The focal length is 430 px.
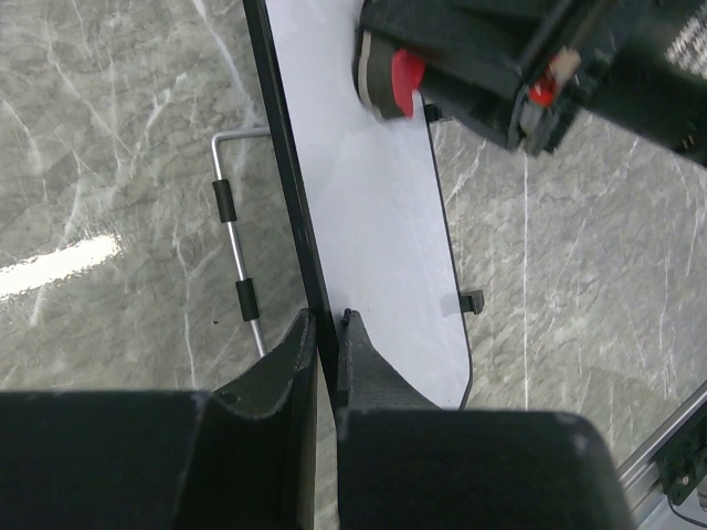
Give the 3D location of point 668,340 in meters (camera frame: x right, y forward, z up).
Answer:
(0.369, 0.497, -0.085)

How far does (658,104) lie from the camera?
16.3 centimetres

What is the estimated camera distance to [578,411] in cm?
42.7

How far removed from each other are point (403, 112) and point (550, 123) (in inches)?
2.57

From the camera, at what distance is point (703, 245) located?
1.737 ft

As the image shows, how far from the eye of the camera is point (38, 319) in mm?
232

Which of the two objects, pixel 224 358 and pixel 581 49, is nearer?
pixel 581 49

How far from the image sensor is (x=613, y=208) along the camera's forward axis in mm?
450

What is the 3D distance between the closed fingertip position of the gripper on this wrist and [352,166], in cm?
7.0

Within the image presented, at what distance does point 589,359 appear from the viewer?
43.4 cm

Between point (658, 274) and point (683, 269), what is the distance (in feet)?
0.165

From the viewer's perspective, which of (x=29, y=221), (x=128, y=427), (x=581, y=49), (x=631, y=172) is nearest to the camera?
(x=128, y=427)

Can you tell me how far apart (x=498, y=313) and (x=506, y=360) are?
0.145 ft

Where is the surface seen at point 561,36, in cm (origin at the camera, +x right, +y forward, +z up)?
(7.8, 15.8, 8.6)

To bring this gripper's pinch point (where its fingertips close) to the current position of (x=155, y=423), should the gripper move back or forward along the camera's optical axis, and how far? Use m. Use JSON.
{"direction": "back", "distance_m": 0.117}

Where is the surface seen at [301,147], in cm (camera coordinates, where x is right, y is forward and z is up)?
(-1.8, 14.9, 4.2)

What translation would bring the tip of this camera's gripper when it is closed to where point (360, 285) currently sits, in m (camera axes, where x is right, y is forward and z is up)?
(0.009, 0.026, 0.011)

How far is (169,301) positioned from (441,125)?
24.4 cm

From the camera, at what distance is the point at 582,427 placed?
0.034 metres

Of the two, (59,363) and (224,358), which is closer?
(59,363)

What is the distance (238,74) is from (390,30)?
13.2 centimetres

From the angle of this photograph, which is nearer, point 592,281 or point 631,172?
point 592,281

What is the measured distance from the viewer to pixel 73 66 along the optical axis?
23.8 centimetres

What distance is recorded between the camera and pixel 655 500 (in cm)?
48.5

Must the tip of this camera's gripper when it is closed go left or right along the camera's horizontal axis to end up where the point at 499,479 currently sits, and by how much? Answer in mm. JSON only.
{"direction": "right", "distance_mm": 16}

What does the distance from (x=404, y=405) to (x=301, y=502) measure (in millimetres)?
23

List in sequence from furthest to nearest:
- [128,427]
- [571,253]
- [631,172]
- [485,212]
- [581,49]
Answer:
[631,172] > [571,253] > [485,212] > [581,49] > [128,427]
